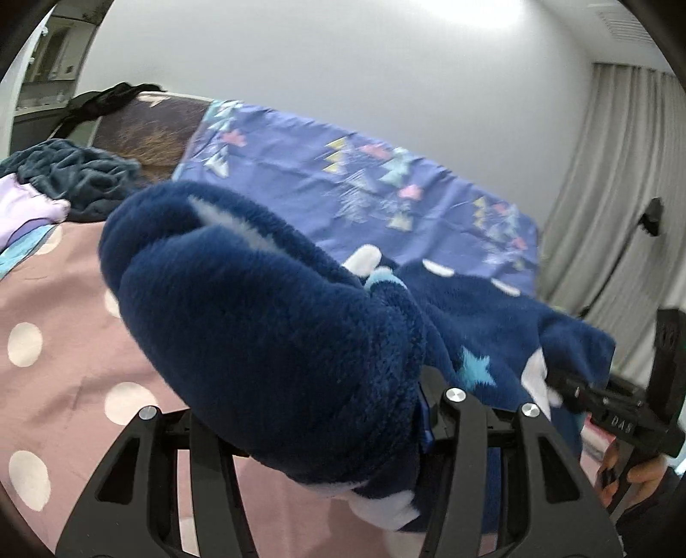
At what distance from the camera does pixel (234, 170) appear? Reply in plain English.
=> That's 68.6 centimeters.
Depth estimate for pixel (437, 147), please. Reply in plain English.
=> Somewhere near 90.2 centimeters.
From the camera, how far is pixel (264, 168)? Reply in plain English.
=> I'd say 71.0 centimeters.
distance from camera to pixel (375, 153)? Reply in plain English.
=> Around 77.6 centimeters.
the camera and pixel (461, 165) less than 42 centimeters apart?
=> no
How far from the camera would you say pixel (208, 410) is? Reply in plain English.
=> It's roughly 5.3 centimeters from the lens.
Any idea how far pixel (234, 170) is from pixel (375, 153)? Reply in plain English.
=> Estimated: 44.2 centimeters.
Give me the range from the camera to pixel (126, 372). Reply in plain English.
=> Approximately 22.9 centimeters.
